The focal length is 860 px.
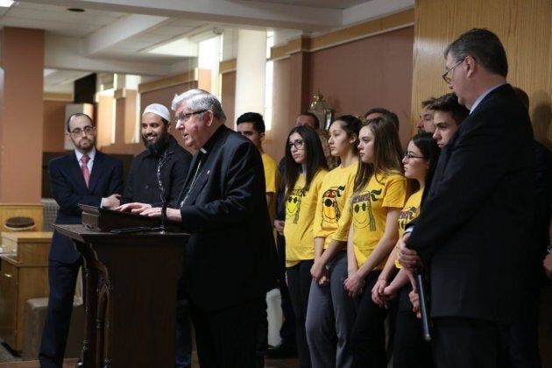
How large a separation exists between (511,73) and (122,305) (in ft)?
6.64

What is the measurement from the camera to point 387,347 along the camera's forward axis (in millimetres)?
4680

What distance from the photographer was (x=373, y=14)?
739 centimetres

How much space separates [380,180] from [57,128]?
16087 mm

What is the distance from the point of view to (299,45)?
844 cm

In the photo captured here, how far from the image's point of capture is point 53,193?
471 centimetres

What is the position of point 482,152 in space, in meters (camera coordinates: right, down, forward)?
(0.60, -0.09, 2.52)

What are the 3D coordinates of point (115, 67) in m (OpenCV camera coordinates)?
(-2.25, -1.62, 12.08)

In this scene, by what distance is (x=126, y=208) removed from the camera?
335 cm

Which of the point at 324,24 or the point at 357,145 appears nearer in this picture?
the point at 357,145

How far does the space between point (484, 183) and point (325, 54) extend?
5.85 m

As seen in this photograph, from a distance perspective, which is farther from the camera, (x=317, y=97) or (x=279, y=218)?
(x=317, y=97)

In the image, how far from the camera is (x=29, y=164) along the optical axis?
9.84m

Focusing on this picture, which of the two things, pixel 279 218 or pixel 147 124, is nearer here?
pixel 147 124

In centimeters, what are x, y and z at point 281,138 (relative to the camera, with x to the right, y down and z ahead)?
(6, -46, 876)

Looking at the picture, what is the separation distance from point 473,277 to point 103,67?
395 inches

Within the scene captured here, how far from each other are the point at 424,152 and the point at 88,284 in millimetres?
1555

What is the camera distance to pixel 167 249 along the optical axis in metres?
3.27

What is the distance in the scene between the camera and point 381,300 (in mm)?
3854

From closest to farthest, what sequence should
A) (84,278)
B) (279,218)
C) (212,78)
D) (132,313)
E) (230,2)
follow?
1. (132,313)
2. (84,278)
3. (279,218)
4. (230,2)
5. (212,78)

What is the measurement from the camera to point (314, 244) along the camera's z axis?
466 cm

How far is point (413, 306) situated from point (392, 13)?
4241mm

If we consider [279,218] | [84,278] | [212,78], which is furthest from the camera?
[212,78]
